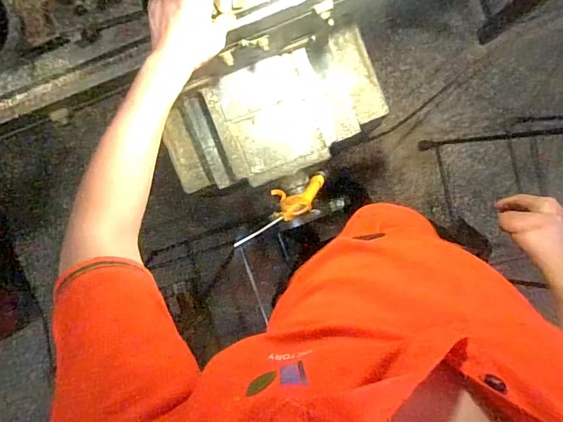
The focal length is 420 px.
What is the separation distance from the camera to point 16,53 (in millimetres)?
540

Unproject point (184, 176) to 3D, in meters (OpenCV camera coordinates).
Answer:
(-0.186, -0.066, 0.802)

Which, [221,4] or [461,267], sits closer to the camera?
[461,267]

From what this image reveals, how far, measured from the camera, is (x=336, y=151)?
57.19 inches

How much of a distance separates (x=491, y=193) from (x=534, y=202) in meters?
1.008

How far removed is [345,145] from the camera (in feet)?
4.744

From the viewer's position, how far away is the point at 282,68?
0.736 meters

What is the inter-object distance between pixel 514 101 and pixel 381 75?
0.470 metres

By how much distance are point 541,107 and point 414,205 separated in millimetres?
546

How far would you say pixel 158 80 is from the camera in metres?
0.444

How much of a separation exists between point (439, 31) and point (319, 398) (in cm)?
146.8

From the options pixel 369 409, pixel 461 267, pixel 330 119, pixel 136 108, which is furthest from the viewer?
pixel 330 119

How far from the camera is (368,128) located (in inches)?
56.39

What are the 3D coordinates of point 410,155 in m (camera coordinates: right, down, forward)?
(0.433, -0.187, 1.411)

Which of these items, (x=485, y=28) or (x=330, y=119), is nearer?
(x=330, y=119)

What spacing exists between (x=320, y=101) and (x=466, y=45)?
955 millimetres

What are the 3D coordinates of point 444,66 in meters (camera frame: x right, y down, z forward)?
(0.563, -0.498, 1.444)

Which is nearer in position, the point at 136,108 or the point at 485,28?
the point at 136,108

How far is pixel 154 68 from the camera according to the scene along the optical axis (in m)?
0.442

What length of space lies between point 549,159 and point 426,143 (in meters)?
0.443

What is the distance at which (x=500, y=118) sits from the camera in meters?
1.483

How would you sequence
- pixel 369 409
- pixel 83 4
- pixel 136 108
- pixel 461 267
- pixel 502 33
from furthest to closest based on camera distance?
pixel 502 33 → pixel 83 4 → pixel 136 108 → pixel 461 267 → pixel 369 409

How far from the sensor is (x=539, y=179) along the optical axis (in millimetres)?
1464
